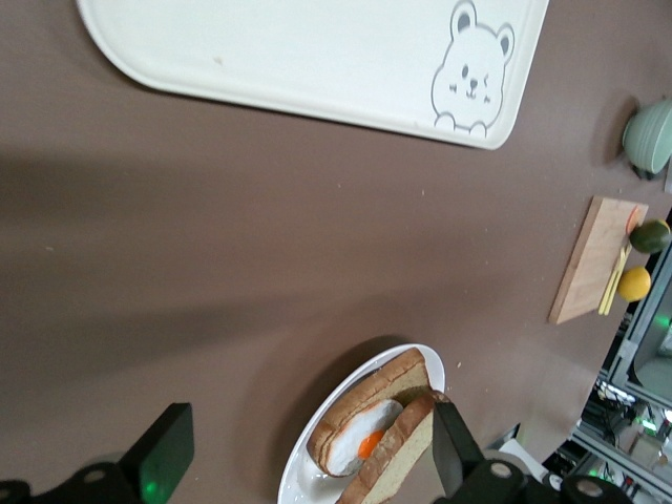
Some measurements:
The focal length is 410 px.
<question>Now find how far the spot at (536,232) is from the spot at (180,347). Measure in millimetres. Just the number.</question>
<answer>503</answer>
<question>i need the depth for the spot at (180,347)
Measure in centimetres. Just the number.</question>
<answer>26.3</answer>
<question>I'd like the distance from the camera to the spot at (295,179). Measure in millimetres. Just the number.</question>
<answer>279</answer>
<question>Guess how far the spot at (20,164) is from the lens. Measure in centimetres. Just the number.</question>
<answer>18.0</answer>
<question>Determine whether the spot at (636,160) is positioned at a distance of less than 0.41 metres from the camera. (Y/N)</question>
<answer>N</answer>
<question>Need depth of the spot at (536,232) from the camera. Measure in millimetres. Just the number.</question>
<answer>576</answer>
